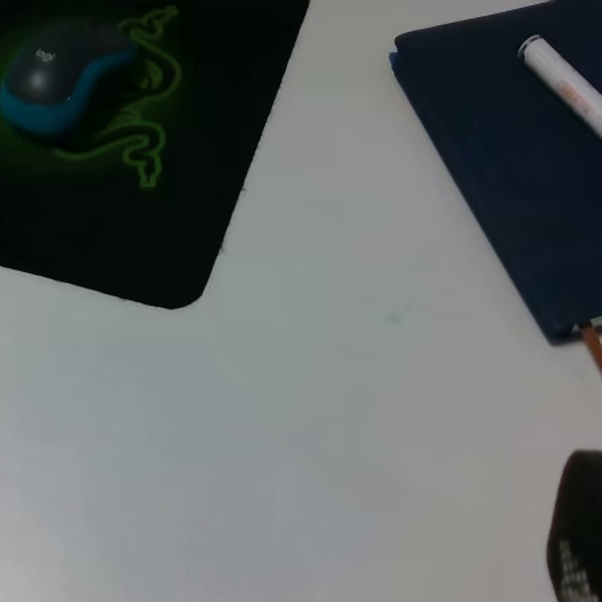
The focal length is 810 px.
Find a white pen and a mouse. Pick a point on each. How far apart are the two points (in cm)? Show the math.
White pen: pixel (555, 72), depth ≈ 45.1 cm
Mouse: pixel (51, 80), depth ≈ 44.9 cm
Difference in the image plane ≈ 27.8 cm
Depth difference = 45.1 - 44.9 = 0.2 cm
Total distance = sqrt(difference in the image plane^2 + depth difference^2) = sqrt(27.8^2 + 0.2^2) = 27.8 cm
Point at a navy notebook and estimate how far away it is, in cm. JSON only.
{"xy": [523, 159], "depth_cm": 43.3}
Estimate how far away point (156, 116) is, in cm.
47.7
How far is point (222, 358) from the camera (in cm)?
39.3
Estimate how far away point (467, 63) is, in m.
0.471
